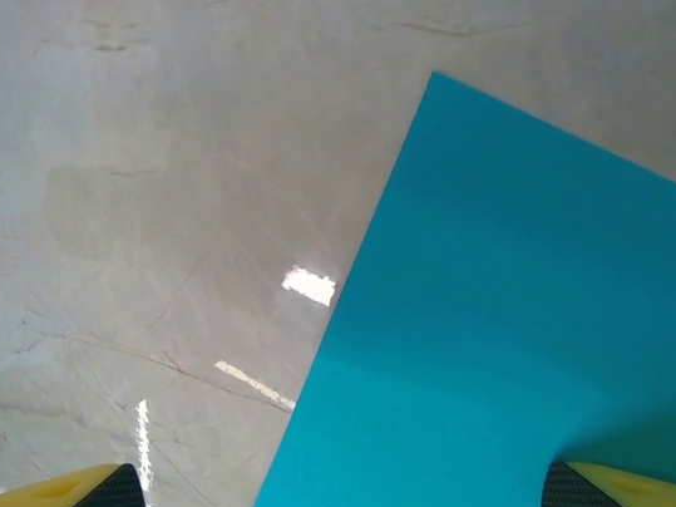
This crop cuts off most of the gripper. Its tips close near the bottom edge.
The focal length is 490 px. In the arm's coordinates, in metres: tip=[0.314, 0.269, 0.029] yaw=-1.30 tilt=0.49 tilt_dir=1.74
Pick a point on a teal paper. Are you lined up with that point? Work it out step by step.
Teal paper: at (539, 308)
Going straight down, the gripper lands at: (383, 431)
Offset right in the picture ≈ 0.028 m
Offset up in the picture ≈ 0.036 m
Picture right, in the arm's axes = (cos(yaw), sin(yaw)) = (cos(-1.30), sin(-1.30)) = (0.267, -0.964)
Picture up, in the arm's axes = (-sin(yaw), cos(yaw)) = (0.964, 0.267)
Move = offset right × picture right + offset up × picture up = 0.028 × (0.267, -0.964) + 0.036 × (0.964, 0.267) = (0.042, -0.017) m
New position = tip + move = (0.314, 0.269) + (0.042, -0.017) = (0.356, 0.252) m
Distance to move = √(0.042² + (-0.017)²) = 0.045 m
Lined up (within 0.02 m)? 0.045 ≥ 0.02, so no
